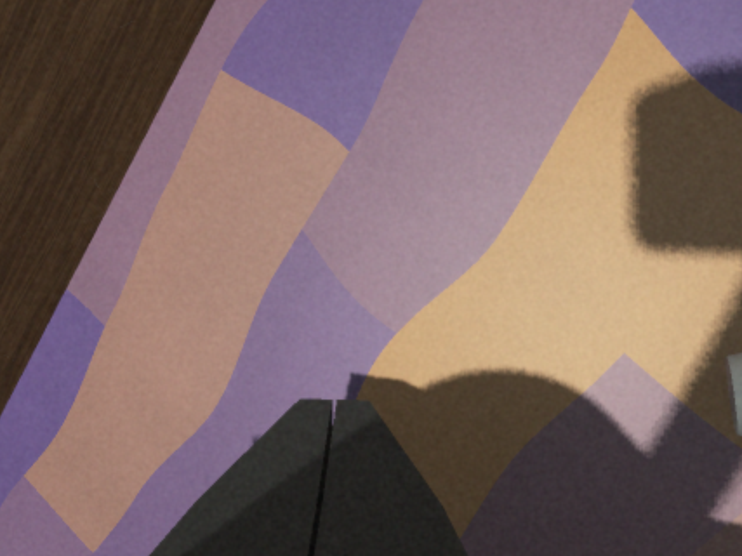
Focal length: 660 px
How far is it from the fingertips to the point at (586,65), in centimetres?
About 8.5 cm straight-line.
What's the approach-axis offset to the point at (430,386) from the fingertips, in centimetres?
1.0 cm ahead.
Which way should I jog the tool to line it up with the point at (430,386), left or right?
Easy: right.
